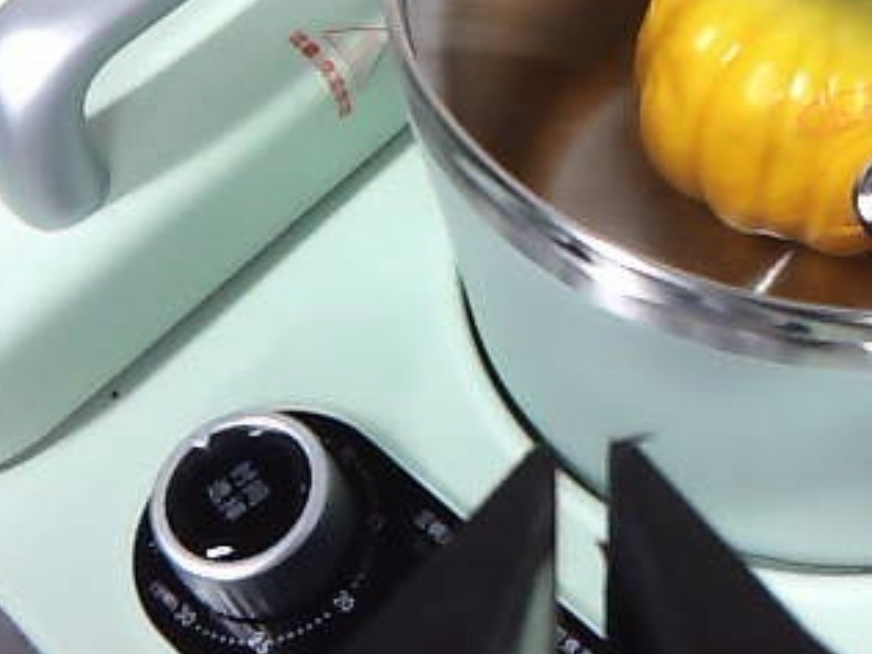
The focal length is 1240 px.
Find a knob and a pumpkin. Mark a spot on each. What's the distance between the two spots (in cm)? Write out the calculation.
Knob: at (252, 503), depth ≈ 22.7 cm
Pumpkin: at (790, 62), depth ≈ 24.3 cm
Difference in the image plane ≈ 13.0 cm
Depth difference = 24.3 − 22.7 = 1.6 cm
Distance = √(difference in the image plane² + depth difference²) = √(13.0² + 1.6²) = 13.1 cm
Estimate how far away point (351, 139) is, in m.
0.29
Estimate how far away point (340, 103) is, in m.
0.28
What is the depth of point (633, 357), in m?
0.19
